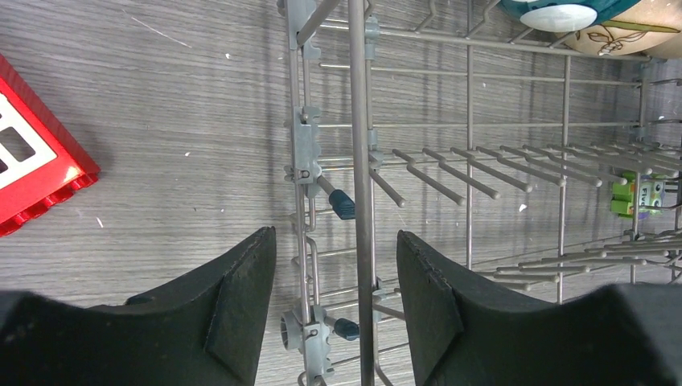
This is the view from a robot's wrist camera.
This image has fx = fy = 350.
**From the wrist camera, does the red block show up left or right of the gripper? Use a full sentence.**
With respect to the fingers, the red block is located on the left.

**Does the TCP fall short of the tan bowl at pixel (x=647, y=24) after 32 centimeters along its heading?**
Nope

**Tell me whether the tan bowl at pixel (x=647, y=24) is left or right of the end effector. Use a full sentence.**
To reach the tan bowl at pixel (x=647, y=24), the hand has to go right.

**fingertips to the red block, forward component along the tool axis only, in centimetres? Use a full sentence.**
The red block lies ahead of the gripper tips, along the gripper axis, by 4.6 centimeters.

